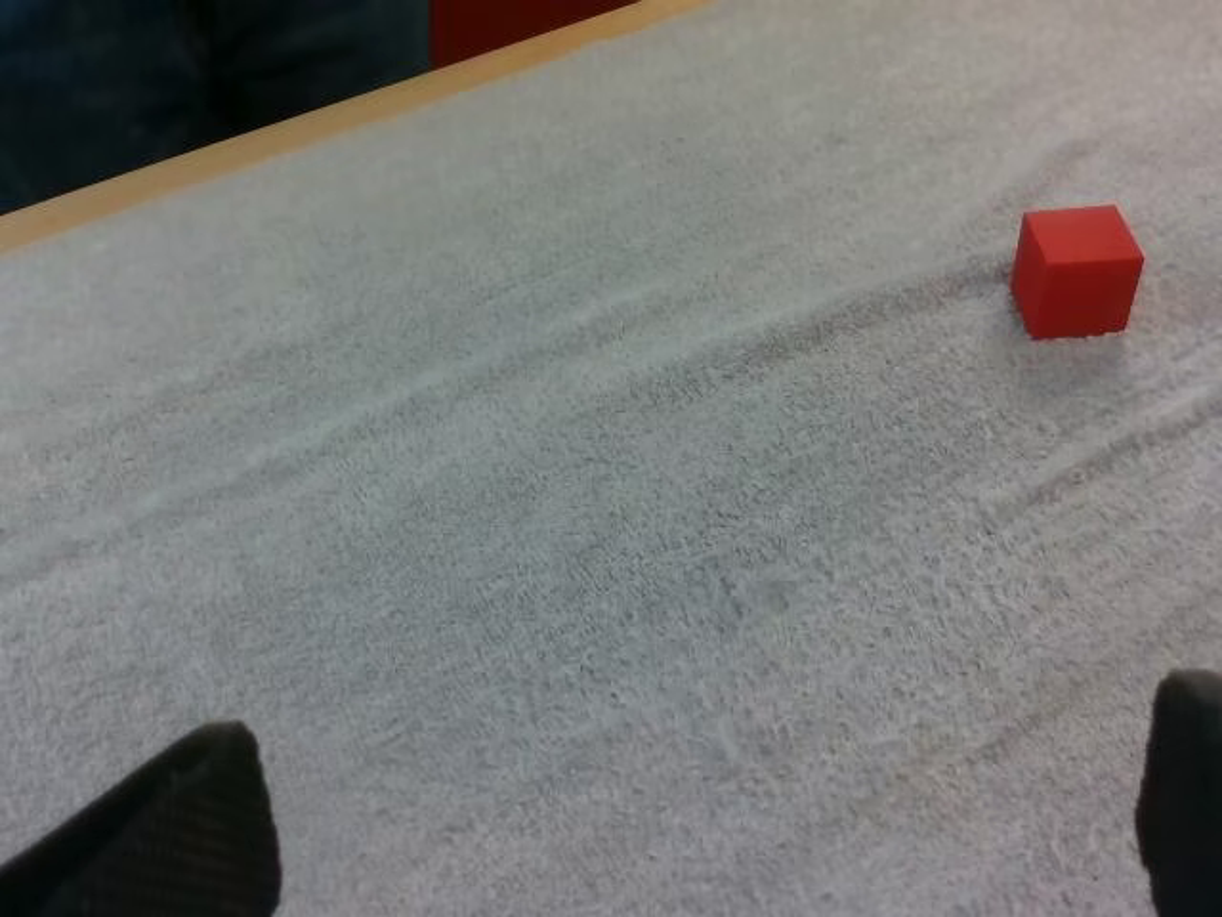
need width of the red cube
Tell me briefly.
Maybe 50 mm.

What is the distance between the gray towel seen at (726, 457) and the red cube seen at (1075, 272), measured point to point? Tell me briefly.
Around 153 mm.

